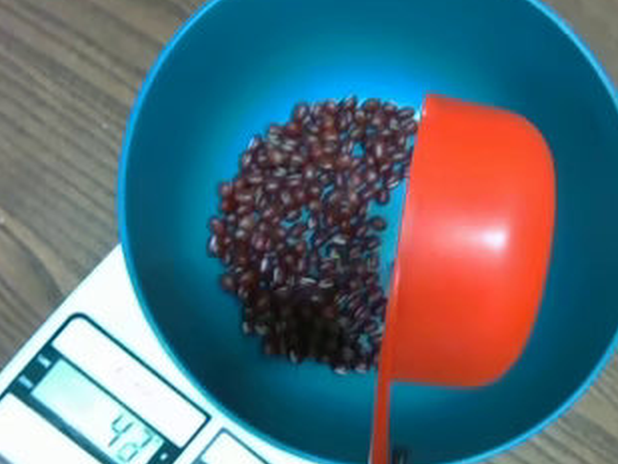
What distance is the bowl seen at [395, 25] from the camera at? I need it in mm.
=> about 235 mm
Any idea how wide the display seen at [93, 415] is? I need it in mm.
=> about 19 mm
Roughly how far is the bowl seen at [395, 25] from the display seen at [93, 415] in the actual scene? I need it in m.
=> about 0.188 m
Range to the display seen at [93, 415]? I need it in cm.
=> about 25.4 cm
